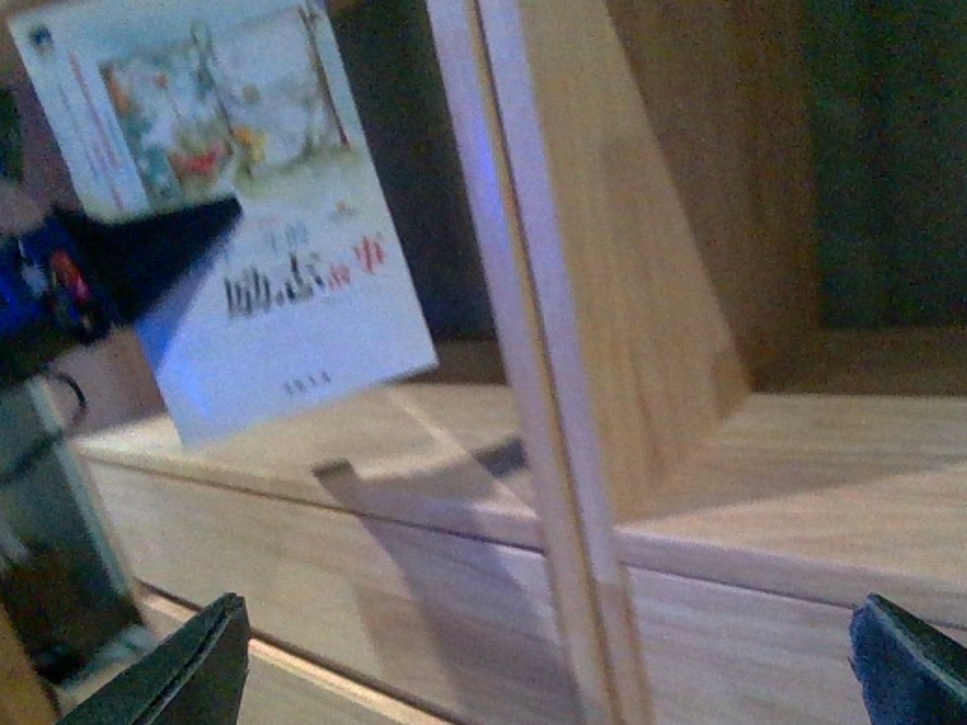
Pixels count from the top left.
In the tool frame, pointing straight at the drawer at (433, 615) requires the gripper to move down.
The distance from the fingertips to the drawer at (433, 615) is 0.359 metres.
